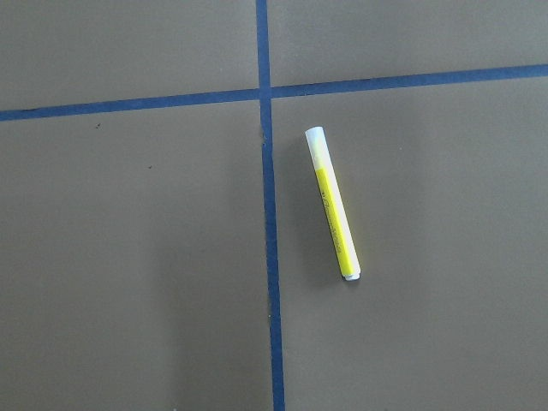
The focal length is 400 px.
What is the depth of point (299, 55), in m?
0.356
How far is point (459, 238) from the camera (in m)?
0.334
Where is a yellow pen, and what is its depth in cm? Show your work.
Pixel: (337, 222)
Endpoints: (313, 127), (353, 279)
Size in the image = √((353 − 313)² + (279 − 127)²) = 157 px
True size ≈ 13.3 cm
Depth = focal length × true size / size in the image = 400 × 13.3 / 157 = 33.9 cm
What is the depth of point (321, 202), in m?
0.348
